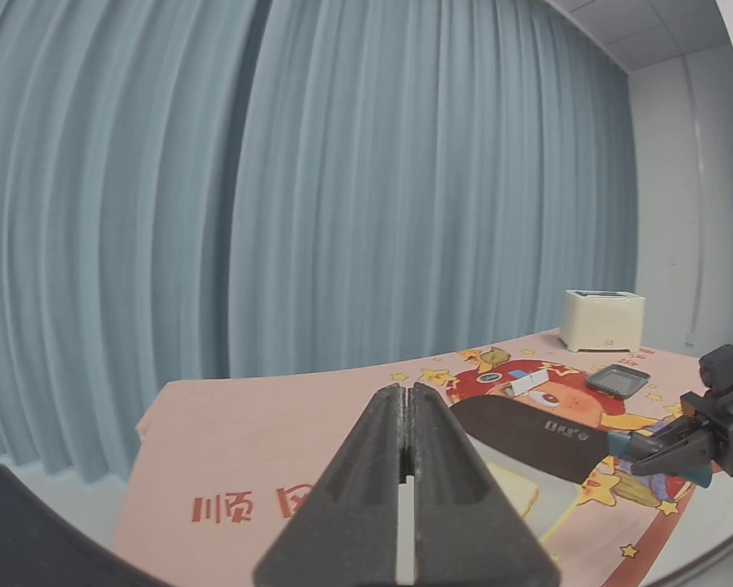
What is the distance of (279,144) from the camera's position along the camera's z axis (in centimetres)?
95.7

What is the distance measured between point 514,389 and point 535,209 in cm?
131.8

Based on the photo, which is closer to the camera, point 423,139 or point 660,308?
point 423,139

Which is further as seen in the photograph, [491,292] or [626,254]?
[626,254]

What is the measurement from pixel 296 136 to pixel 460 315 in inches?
41.27

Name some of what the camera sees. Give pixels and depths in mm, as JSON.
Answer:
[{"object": "cream toaster", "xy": [601, 321], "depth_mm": 683}, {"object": "dark plate", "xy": [619, 379], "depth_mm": 522}]

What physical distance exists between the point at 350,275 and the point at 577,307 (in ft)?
2.55

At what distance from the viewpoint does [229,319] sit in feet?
3.17

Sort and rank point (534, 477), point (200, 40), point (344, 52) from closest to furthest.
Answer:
point (534, 477)
point (200, 40)
point (344, 52)

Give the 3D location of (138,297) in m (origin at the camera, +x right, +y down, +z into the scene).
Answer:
(-0.760, 0.042, 0.877)

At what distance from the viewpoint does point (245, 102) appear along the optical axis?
85.5 cm

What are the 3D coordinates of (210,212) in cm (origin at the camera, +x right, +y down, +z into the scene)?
(-51.7, -24.9, 90.4)

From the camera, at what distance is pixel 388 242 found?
3.862 feet

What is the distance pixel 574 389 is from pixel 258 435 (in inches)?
23.02

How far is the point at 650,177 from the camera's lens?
6.122 feet

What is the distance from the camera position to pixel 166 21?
68.5 centimetres

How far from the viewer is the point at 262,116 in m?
0.89

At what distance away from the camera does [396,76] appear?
3.425 feet
